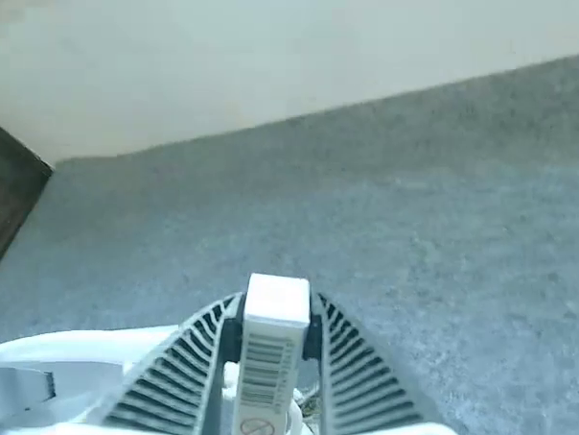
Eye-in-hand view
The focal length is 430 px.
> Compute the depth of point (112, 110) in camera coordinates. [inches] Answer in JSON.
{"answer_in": 23.6}
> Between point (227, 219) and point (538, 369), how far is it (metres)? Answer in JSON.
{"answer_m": 0.325}
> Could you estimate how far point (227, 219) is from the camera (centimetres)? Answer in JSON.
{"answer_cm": 48.3}
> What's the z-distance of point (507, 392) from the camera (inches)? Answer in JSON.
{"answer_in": 10.5}
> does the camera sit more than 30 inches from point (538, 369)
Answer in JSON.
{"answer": false}
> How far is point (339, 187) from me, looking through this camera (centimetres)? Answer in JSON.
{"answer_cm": 43.3}
